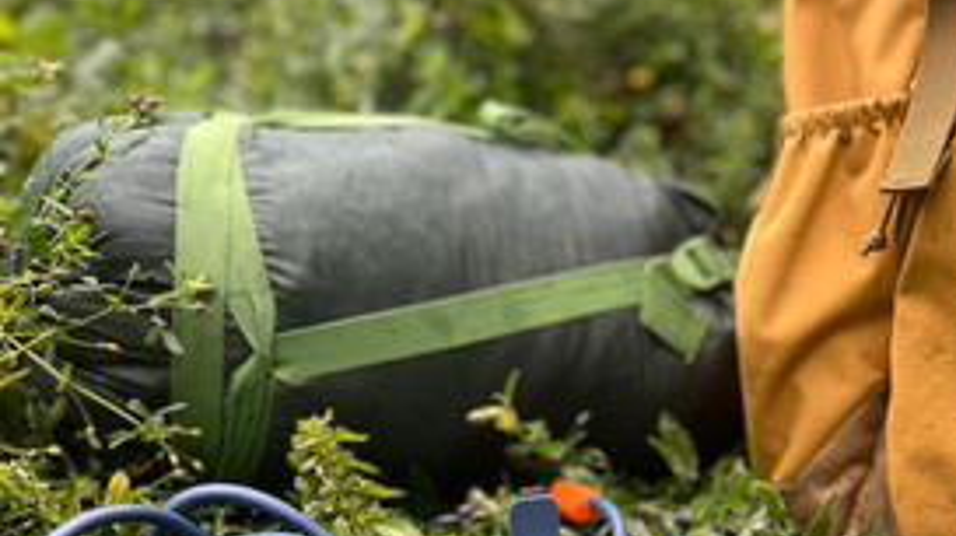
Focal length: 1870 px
The estimated depth of the sleeping bag in sack seen at (x=397, y=289) from the camera is 0.895 metres.
In camera coordinates, the point at (x=316, y=148) has a depth of 0.914 metres.
The point at (x=159, y=282) is at a depth of 0.853 metres.
